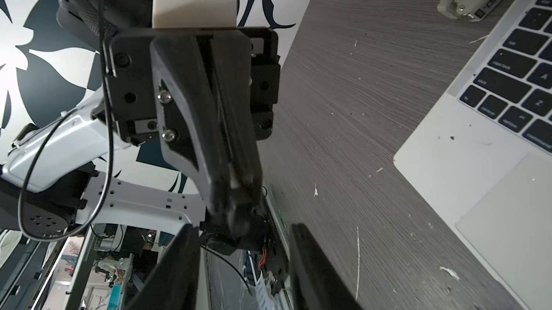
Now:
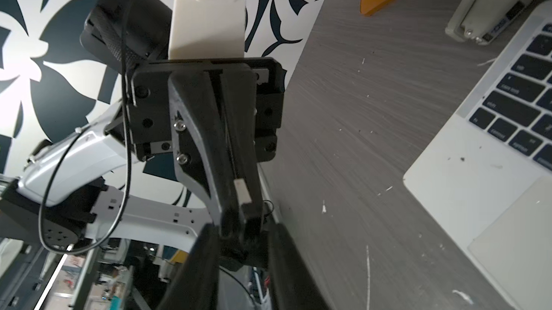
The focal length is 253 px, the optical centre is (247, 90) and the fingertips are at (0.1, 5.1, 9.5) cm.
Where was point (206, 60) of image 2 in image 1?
[195, 28]
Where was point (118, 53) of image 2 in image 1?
[95, 27]
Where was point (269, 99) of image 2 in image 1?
[265, 71]
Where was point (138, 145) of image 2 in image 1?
[121, 122]
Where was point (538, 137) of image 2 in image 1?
[528, 113]
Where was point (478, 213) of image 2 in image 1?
[466, 191]
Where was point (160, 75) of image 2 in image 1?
[142, 41]
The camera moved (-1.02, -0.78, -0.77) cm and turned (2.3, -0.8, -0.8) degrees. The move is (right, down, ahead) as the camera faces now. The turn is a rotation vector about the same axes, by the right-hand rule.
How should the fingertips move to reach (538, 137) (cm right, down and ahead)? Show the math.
Match in image 1: (528, 113)
Lens distortion: small
Corrected for the turn = (528, 113) rotated by (-2.3, 0.8, 0.8) degrees = (537, 128)
Disparity in y = 128 - 137 = -9 px, too small to triangulate
Depth by eye ≈ 20.9 cm
Right of the camera ≈ 24.1 cm
Down from the camera ≈ 3.6 cm
Offset = (right, down, depth) - fingertips = (24.1, 3.6, 20.9) - (0.1, 5.1, 9.5) = (24.0, -1.5, 11.4) cm
Between the fingers? no
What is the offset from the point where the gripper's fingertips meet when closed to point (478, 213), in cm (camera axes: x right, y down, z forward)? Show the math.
Match in image 1: (466, 191)
Lens distortion: small
Corrected for the turn = (466, 191) rotated by (-2.3, 0.8, 0.8) degrees = (475, 208)
Disparity in y = 208 - 213 = -5 px, too small to triangulate
Depth by eye ≈ 23.0 cm
Right of the camera ≈ 21.0 cm
Down from the camera ≈ 10.5 cm
Offset = (right, down, depth) - fingertips = (21.0, 10.5, 23.0) - (0.1, 5.1, 9.5) = (20.9, 5.4, 13.5) cm
Between the fingers? no
